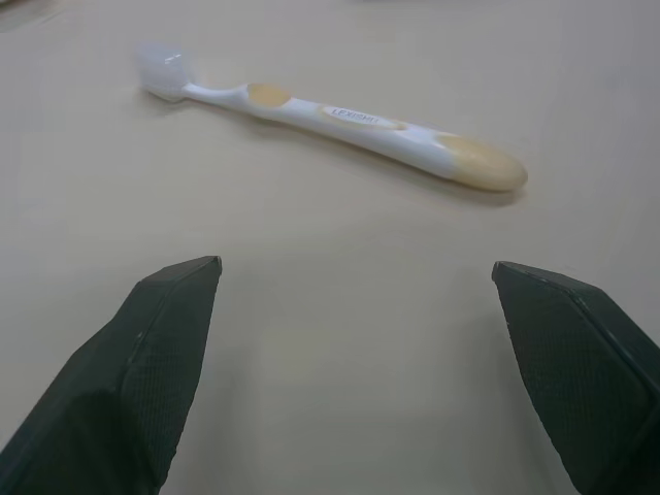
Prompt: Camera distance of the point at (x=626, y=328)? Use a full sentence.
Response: From the viewpoint of this photo, the point at (x=626, y=328) is 64 mm away.

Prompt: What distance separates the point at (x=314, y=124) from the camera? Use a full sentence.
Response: Relative to the camera, the point at (x=314, y=124) sits at a depth of 161 mm.

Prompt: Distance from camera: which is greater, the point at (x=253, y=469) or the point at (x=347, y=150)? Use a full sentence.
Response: Looking at the point at (x=253, y=469) and the point at (x=347, y=150), the one further back is the point at (x=347, y=150).

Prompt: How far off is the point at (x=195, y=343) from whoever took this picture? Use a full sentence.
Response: The depth of the point at (x=195, y=343) is 82 mm.

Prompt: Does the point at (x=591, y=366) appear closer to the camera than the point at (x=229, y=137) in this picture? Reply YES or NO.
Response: YES

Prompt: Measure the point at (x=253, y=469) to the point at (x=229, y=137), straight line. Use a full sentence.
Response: In the real scene, the point at (x=253, y=469) and the point at (x=229, y=137) are separated by 135 mm, point to point.

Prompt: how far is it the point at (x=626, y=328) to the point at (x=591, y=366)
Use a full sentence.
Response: The 3D distance between the point at (x=626, y=328) and the point at (x=591, y=366) comes to 8 mm.

